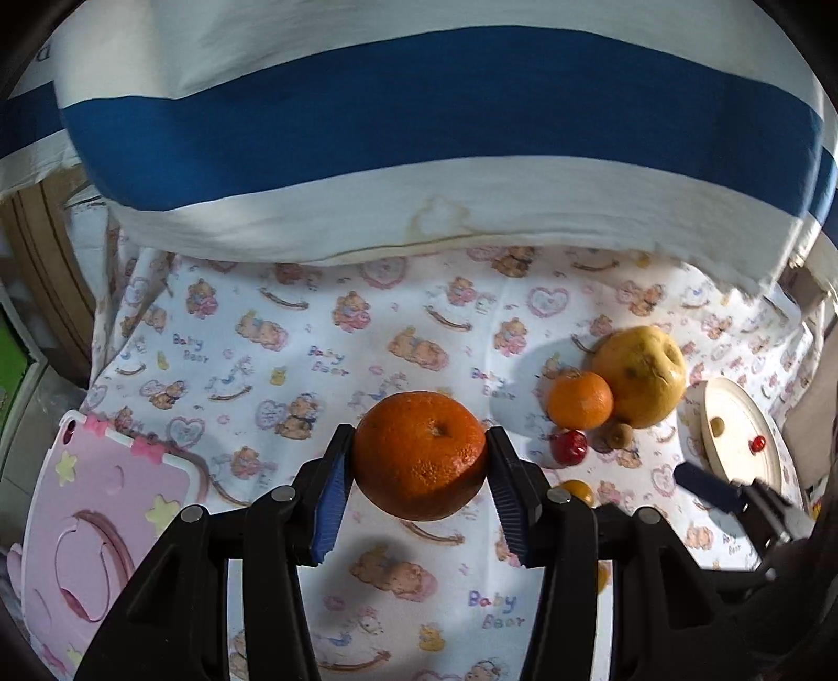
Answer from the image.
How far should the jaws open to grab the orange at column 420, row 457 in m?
0.046

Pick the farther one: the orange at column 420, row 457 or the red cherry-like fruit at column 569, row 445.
red cherry-like fruit

